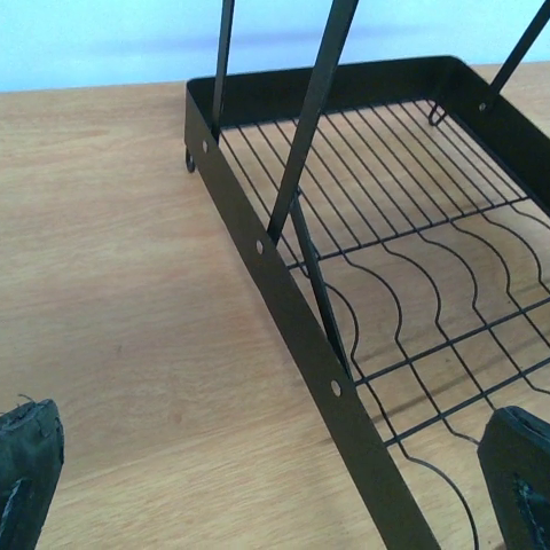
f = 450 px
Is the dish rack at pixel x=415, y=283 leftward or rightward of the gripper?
right
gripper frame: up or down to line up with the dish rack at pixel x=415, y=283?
down
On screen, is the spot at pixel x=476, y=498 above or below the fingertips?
below
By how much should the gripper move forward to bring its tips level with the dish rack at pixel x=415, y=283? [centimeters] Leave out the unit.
24.4
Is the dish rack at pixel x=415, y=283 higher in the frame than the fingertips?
yes
